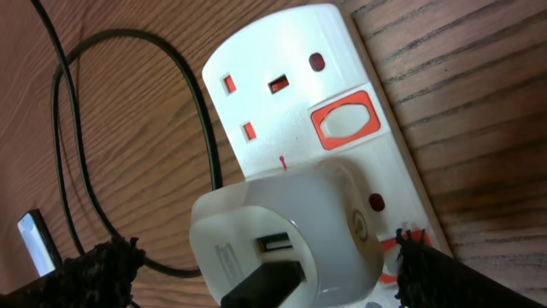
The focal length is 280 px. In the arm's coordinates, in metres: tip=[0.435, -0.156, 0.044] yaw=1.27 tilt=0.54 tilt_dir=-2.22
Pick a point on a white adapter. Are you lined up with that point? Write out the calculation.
White adapter: at (290, 231)
Where the gripper would land: (270, 254)
Offset right in the picture: about 0.012 m
Offset up in the picture: about 0.016 m
Picture right, in the arm's axes = (cos(yaw), sin(yaw)) = (cos(1.27), sin(1.27)) = (0.296, 0.955)
Picture up, in the arm's axes = (-sin(yaw), cos(yaw)) = (-0.955, 0.296)
Move = offset right * picture right + offset up * picture up = 0.012 * (0.296, 0.955) + 0.016 * (-0.955, 0.296) = (-0.012, 0.016) m
New position = tip + move = (0.435, -0.156) + (-0.012, 0.016) = (0.423, -0.140) m
Distance to move = sqrt((-0.012)^2 + 0.016^2) = 0.02000 m
Lined up (within 0.02 m)? 0.02000 >= 0.02, so no
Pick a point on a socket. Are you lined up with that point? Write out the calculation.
Socket: at (300, 59)
Where the gripper would land: (270, 254)
Offset right in the picture: about -0.002 m
Offset up in the picture: about 0.065 m
Picture right, in the arm's axes = (cos(yaw), sin(yaw)) = (cos(1.27), sin(1.27)) = (0.296, 0.955)
Picture up, in the arm's axes = (-sin(yaw), cos(yaw)) = (-0.955, 0.296)
Move = offset right * picture right + offset up * picture up = -0.002 * (0.296, 0.955) + 0.065 * (-0.955, 0.296) = (-0.063, 0.017) m
New position = tip + move = (0.435, -0.156) + (-0.063, 0.017) = (0.372, -0.139) m
Distance to move = sqrt((-0.063)^2 + 0.017^2) = 0.065 m
Lined up (within 0.02 m)? 0.065 >= 0.02, so no
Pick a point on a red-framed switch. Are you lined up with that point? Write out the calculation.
Red-framed switch: at (345, 121)
Where the gripper would land: (270, 254)
Offset right in the picture: about 0.016 m
Offset up in the picture: about 0.044 m
Picture right, in the arm's axes = (cos(yaw), sin(yaw)) = (cos(1.27), sin(1.27)) = (0.296, 0.955)
Picture up, in the arm's axes = (-sin(yaw), cos(yaw)) = (-0.955, 0.296)
Move = offset right * picture right + offset up * picture up = 0.016 * (0.296, 0.955) + 0.044 * (-0.955, 0.296) = (-0.037, 0.028) m
New position = tip + move = (0.435, -0.156) + (-0.037, 0.028) = (0.398, -0.128) m
Distance to move = sqrt((-0.037)^2 + 0.028^2) = 0.046 m
Lined up (within 0.02 m)? 0.046 >= 0.02, so no
